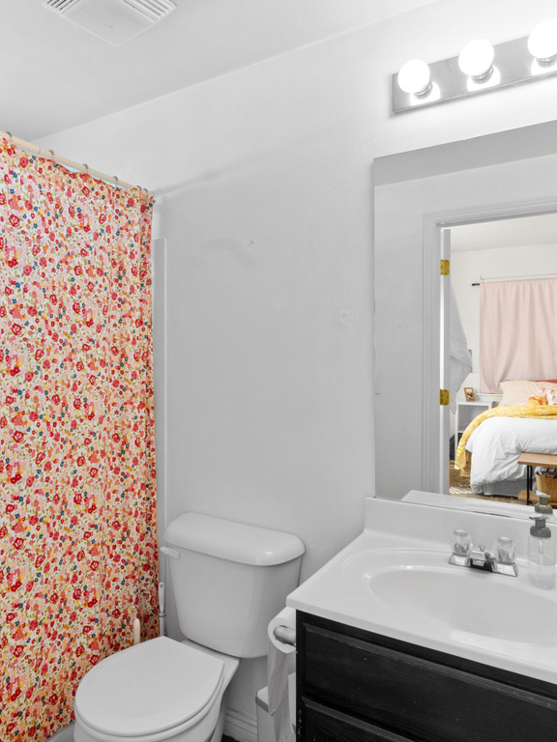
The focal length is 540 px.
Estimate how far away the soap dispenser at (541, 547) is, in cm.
127.8
